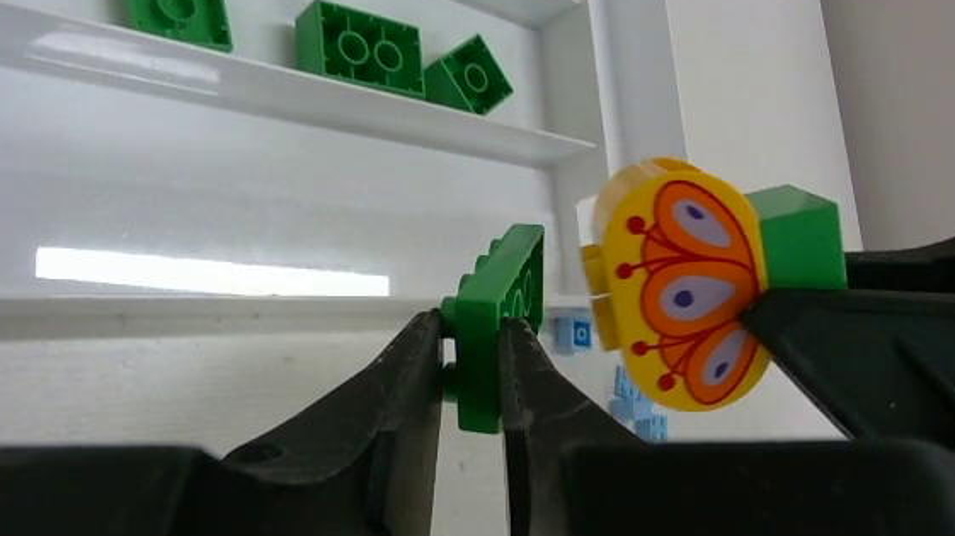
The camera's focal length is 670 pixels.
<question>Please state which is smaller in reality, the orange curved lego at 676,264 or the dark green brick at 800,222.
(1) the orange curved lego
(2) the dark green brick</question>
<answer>(2) the dark green brick</answer>
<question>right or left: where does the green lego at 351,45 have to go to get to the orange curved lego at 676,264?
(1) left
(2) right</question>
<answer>(2) right</answer>
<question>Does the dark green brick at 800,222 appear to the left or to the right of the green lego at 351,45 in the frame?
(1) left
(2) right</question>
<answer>(2) right</answer>
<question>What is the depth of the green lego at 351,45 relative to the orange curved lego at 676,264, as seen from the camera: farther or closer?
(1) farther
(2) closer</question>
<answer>(1) farther</answer>
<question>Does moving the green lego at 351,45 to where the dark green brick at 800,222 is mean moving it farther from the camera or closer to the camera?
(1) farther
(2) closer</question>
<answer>(2) closer</answer>
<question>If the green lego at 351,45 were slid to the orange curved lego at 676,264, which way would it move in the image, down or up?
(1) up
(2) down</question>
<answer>(2) down</answer>
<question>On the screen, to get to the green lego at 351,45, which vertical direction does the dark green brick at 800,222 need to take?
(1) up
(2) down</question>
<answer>(1) up</answer>
